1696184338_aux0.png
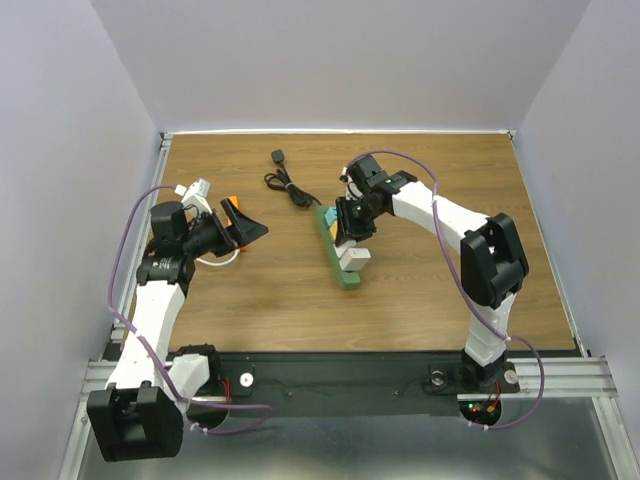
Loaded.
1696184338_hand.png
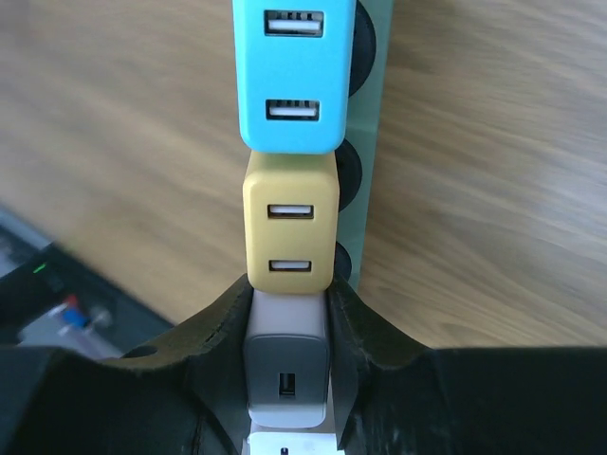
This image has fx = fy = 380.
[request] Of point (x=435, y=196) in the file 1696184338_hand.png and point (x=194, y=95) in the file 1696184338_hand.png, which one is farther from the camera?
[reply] Point (x=194, y=95) in the file 1696184338_hand.png
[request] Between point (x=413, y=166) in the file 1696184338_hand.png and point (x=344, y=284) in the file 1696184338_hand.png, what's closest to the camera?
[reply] Point (x=344, y=284) in the file 1696184338_hand.png
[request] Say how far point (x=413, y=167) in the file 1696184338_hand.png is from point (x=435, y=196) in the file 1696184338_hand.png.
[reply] ~19 mm
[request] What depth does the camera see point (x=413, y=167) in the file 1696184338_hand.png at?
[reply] ~185 mm
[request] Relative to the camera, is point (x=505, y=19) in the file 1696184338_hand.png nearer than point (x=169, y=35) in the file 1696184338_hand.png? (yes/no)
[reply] Yes
